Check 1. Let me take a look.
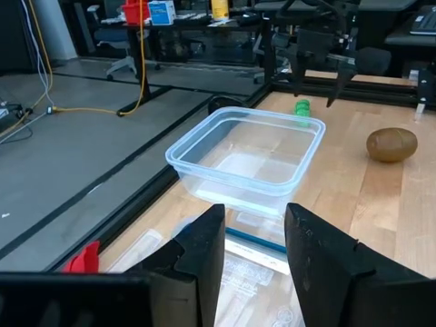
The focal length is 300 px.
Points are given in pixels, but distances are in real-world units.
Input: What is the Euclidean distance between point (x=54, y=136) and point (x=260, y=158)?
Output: 251.8 cm
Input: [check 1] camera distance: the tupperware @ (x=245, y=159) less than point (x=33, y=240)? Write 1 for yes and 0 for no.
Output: 1
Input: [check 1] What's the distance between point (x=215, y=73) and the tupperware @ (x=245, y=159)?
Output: 327.7 cm
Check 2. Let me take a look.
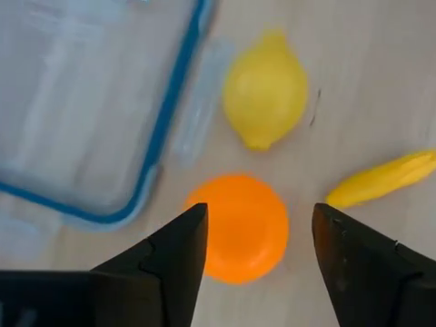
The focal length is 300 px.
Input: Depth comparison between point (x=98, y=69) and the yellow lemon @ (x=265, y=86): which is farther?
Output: Point (x=98, y=69)
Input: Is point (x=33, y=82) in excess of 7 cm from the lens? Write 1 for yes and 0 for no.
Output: 1
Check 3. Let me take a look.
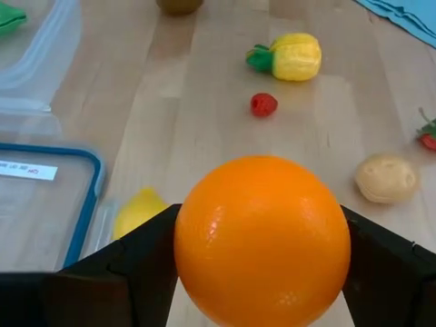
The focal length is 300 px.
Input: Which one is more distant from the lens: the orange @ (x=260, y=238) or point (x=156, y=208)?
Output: Point (x=156, y=208)
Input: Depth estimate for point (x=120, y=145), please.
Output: 27.0 cm
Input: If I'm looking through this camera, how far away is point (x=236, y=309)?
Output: 7.1 cm
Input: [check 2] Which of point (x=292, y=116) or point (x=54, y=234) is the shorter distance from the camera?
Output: Point (x=292, y=116)
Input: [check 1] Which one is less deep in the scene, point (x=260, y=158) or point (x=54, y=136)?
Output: Point (x=260, y=158)
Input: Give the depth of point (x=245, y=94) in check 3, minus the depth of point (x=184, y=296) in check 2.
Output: 23.1 cm
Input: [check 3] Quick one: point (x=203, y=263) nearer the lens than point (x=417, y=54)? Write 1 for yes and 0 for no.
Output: 1
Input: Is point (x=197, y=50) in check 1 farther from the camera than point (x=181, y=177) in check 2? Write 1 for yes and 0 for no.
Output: 1
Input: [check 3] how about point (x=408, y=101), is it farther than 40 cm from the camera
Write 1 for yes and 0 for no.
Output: 0
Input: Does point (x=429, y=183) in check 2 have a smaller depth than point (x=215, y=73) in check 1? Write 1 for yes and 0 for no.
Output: 1
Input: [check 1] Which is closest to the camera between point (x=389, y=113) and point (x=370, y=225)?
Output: Point (x=370, y=225)
